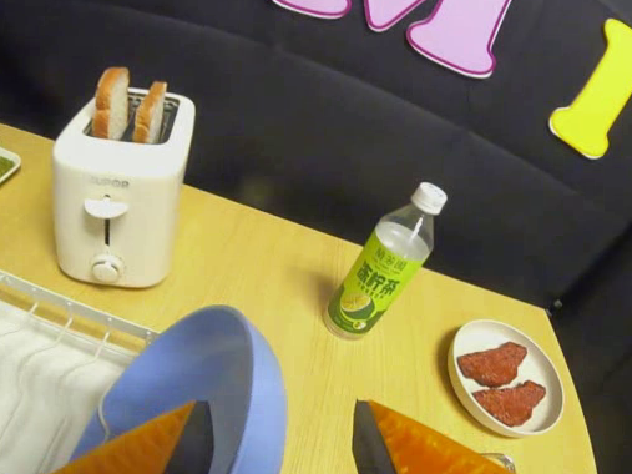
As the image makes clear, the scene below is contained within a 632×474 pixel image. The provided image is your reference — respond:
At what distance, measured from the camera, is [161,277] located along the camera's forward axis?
0.402m

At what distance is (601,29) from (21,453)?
944mm

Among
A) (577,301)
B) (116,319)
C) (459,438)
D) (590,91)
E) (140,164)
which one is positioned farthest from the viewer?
(577,301)

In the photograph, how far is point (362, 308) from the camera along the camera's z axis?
0.412 m

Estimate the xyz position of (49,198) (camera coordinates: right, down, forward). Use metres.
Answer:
(-0.337, -0.057, 0.437)

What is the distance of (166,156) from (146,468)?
11.48 inches

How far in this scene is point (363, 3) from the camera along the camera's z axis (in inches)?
18.18

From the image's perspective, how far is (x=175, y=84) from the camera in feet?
1.738

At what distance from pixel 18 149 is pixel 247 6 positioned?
420 millimetres

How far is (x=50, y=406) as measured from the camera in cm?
24.6

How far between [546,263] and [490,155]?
353 millimetres

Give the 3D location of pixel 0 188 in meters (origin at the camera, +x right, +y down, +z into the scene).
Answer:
(-0.405, -0.074, 0.409)

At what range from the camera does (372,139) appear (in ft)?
1.955

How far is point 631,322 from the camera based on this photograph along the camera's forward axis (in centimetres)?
71.1

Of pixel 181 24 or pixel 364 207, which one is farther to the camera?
pixel 364 207

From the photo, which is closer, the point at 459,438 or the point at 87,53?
the point at 459,438

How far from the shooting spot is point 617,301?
29.69 inches
